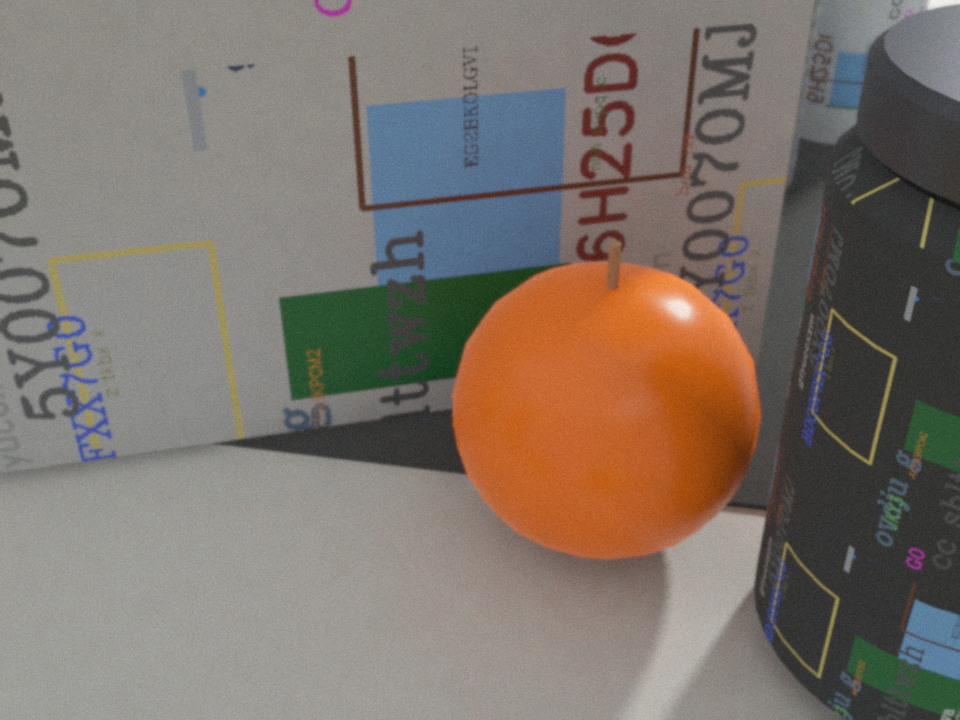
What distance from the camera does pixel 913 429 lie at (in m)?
0.17

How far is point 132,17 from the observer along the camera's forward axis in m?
0.23

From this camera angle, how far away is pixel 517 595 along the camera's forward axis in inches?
9.78

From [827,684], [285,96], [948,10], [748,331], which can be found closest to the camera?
[948,10]

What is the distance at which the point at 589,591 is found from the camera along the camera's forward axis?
249mm

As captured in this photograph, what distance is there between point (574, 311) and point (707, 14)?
8.2 cm

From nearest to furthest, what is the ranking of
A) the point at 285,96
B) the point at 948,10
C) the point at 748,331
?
the point at 948,10 → the point at 285,96 → the point at 748,331

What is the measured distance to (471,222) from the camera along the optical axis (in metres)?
0.27

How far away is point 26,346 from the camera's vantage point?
0.26 meters

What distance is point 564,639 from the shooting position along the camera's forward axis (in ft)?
0.78

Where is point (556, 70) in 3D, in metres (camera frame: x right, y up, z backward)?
(0.018, 0.066, -0.257)

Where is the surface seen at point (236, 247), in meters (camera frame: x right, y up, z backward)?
(-0.057, 0.026, -0.262)

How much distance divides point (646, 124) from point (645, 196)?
0.063 ft

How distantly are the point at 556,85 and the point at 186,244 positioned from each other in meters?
0.09

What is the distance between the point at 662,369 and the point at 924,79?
77 millimetres

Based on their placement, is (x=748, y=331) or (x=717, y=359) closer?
(x=717, y=359)

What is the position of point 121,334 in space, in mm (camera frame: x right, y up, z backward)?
(-86, 6, -268)

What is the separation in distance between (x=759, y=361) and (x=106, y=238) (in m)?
0.18

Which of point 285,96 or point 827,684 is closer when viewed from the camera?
point 827,684

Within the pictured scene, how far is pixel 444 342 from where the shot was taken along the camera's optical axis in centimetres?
29.0

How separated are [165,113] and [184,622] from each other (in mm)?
110

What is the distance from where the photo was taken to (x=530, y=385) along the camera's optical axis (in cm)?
22.3

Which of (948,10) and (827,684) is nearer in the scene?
(948,10)
